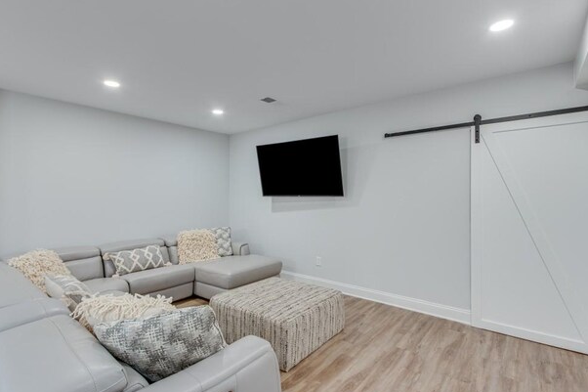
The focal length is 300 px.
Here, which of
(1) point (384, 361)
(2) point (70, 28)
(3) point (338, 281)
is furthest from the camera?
(3) point (338, 281)

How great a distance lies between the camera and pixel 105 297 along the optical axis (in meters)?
1.56

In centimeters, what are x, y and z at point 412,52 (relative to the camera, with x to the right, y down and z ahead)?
(94, -114, 235)

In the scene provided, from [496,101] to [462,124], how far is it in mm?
349

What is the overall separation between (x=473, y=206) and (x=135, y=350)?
303 centimetres

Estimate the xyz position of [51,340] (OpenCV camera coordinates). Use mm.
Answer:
(-951, 567, 1189)

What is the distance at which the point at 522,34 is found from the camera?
6.96 ft

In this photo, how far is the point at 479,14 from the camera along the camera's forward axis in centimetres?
186

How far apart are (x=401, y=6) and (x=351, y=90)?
1448 millimetres

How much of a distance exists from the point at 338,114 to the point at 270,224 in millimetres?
2009

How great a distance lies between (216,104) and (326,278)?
107 inches

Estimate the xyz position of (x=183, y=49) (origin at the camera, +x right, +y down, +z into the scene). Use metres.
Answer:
(-0.85, -1.13, 2.30)

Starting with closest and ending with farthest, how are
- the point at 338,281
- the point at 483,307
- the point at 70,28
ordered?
the point at 70,28 < the point at 483,307 < the point at 338,281

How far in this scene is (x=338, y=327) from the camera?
2.86 metres

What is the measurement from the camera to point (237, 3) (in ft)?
5.76

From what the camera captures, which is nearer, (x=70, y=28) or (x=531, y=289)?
(x=70, y=28)

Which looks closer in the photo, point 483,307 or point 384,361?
point 384,361

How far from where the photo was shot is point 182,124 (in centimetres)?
472

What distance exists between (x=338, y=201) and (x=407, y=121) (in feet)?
4.32

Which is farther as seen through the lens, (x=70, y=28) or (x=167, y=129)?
(x=167, y=129)

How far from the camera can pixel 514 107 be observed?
2783mm

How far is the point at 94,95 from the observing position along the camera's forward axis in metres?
3.33

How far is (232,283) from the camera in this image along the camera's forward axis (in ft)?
11.5
